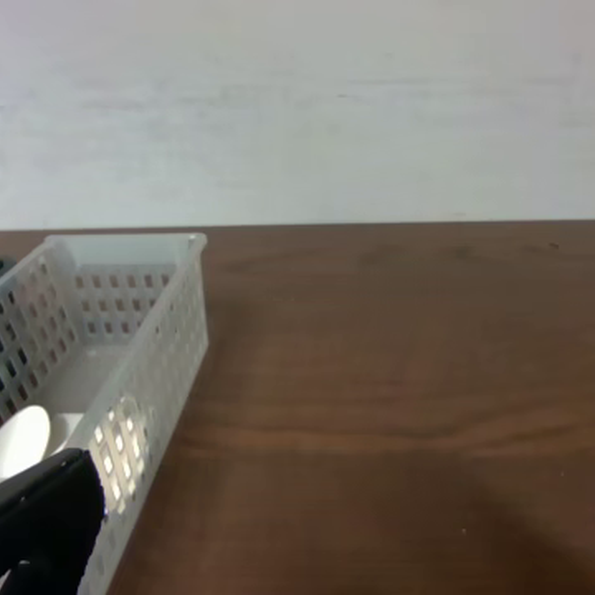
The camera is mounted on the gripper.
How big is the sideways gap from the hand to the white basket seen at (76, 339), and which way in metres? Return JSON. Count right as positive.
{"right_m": -0.212}
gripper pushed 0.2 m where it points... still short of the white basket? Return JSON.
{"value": true}
